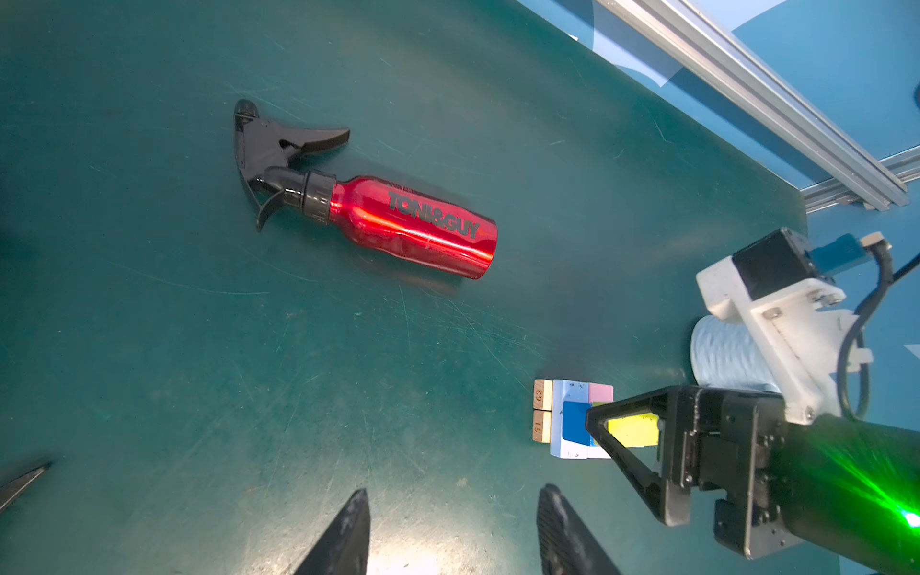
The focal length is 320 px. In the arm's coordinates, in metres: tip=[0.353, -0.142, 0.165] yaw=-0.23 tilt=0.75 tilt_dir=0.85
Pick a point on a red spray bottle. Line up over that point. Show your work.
Red spray bottle: at (394, 220)
Where the gripper would land: (363, 429)
Error right in the picture ≈ 0.007 m
Error up in the picture ≈ 0.130 m
Picture right, in the arm's axes = (cos(yaw), sin(yaw)) = (cos(-0.23), sin(-0.23)) = (0.974, -0.228)
Picture up, in the arm's axes = (-sin(yaw), cos(yaw)) = (0.228, 0.974)
Move = error right · picture right + error up · picture up = 0.007 · (0.974, -0.228) + 0.130 · (0.228, 0.974) = (0.036, 0.125) m
Target = tip + move = (0.353, -0.142) + (0.036, 0.125) = (0.389, -0.017) m
Length of the move = √(0.036² + 0.125²) = 0.130 m
Lined up already (within 0.02 m)? 0.130 ≥ 0.02, so no
